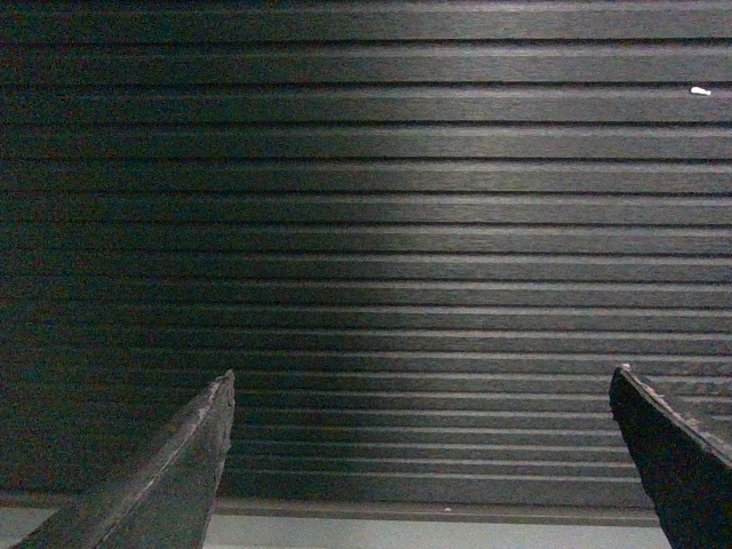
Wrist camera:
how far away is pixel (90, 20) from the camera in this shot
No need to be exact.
27cm.
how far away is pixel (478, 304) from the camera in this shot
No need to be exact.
36cm.
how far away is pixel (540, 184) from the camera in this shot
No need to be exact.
30cm.
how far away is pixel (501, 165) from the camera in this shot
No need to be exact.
30cm.
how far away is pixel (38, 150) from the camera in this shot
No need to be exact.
30cm.
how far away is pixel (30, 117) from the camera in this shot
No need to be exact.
29cm.
